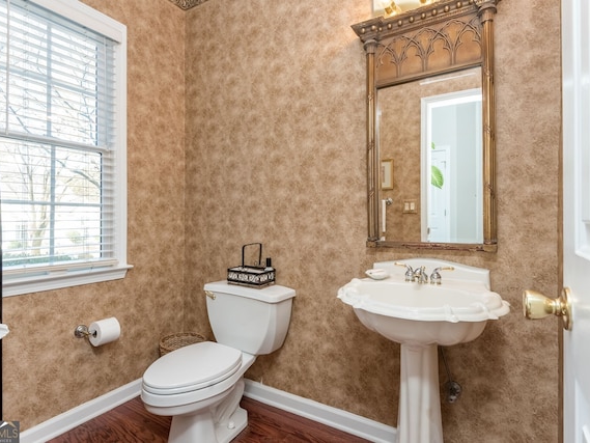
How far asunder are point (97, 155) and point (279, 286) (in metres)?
1.34

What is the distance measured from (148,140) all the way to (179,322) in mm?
1301

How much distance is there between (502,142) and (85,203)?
7.09 feet

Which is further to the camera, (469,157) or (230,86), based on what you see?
(230,86)

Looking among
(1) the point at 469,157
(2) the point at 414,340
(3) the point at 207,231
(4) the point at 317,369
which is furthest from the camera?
(3) the point at 207,231

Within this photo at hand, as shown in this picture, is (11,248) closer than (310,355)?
Yes

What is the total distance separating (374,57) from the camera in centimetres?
177

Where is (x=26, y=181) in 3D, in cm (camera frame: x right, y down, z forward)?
(-134, -20, 167)

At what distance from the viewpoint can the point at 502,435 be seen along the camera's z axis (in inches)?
60.1

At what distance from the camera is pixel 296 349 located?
205 centimetres

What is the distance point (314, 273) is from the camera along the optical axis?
198 cm

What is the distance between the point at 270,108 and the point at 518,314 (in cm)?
168

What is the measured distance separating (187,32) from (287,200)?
60.4 inches

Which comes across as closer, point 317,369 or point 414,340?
point 414,340

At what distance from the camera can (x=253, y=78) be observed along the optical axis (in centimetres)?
218

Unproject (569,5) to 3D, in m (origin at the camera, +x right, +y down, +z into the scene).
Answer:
(0.44, -0.35, 0.57)

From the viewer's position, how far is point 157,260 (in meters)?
2.33

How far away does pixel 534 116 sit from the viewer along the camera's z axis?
1447 millimetres

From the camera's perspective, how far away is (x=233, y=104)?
2.27 metres

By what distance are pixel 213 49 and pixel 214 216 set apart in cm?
116

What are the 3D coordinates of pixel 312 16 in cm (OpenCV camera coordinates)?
(10, -117, 196)

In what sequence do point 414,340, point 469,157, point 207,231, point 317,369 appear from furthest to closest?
point 207,231 → point 317,369 → point 469,157 → point 414,340

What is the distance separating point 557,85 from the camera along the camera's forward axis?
4.62 feet
